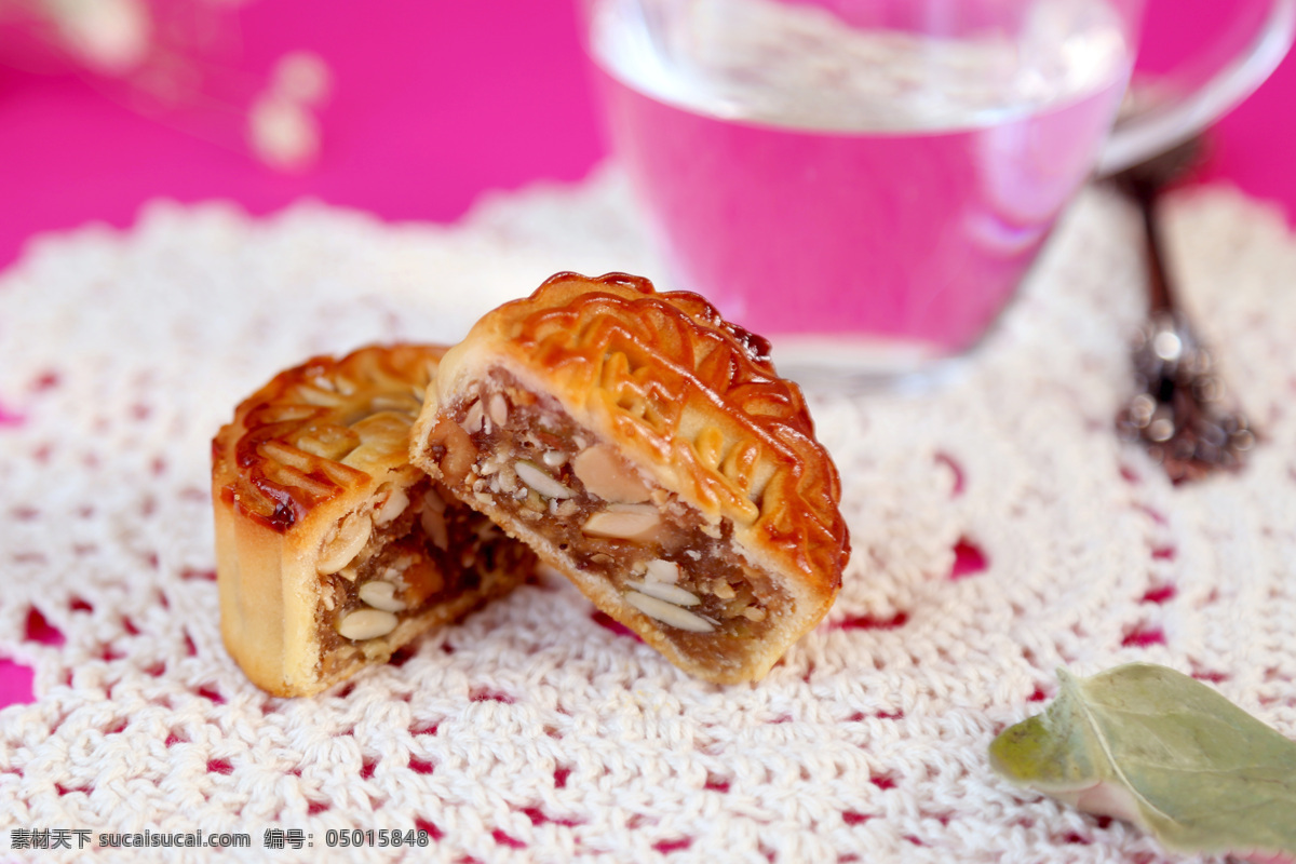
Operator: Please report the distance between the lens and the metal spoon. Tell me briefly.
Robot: About 12.2 in.
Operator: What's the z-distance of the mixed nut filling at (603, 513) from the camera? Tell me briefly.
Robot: Looks like 9.3 in.
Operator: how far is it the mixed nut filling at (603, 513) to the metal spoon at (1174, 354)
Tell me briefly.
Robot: roughly 4.6 in
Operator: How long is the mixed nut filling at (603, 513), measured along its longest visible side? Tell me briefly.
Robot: About 1.8 in.
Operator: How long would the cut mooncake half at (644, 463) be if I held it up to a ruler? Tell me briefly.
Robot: 2.1 in, roughly.
